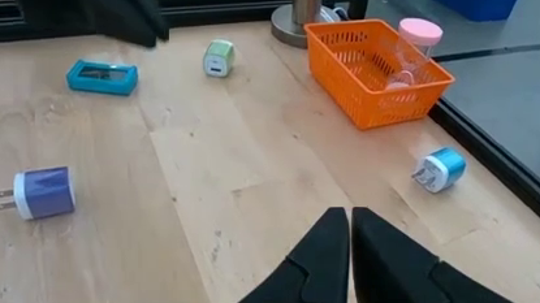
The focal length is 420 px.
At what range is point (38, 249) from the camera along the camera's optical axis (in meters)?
0.31

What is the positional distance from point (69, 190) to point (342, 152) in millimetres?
239

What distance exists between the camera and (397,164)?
406 mm

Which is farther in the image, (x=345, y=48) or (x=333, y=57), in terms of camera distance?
(x=345, y=48)

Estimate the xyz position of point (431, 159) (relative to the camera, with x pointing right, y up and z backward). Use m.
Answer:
(0.148, -0.007, -0.371)

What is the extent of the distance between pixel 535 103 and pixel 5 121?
8.030ft

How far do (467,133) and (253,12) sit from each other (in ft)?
1.14

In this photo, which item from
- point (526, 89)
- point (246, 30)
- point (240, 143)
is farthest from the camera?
point (526, 89)

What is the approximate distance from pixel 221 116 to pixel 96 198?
14.8cm

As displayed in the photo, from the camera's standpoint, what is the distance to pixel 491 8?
287.3cm

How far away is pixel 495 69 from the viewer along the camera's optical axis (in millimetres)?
2410

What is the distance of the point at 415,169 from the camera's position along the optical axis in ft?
1.32

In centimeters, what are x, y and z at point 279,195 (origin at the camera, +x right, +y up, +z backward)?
(0.9, -3.8, -36.2)

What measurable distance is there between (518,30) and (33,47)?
126.84 inches

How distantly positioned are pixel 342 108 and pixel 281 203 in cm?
15.8

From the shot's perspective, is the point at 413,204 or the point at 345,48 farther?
the point at 345,48

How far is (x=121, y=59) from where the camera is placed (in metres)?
0.51

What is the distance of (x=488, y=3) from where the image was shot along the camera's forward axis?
2823 millimetres

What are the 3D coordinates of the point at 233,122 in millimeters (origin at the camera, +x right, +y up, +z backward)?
(-36, 29, -433)

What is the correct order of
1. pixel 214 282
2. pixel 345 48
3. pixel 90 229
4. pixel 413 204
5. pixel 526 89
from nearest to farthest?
pixel 214 282 → pixel 90 229 → pixel 413 204 → pixel 345 48 → pixel 526 89

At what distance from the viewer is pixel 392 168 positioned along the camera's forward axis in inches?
15.77

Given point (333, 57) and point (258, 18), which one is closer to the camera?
point (333, 57)

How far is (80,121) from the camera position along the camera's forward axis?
0.41 metres
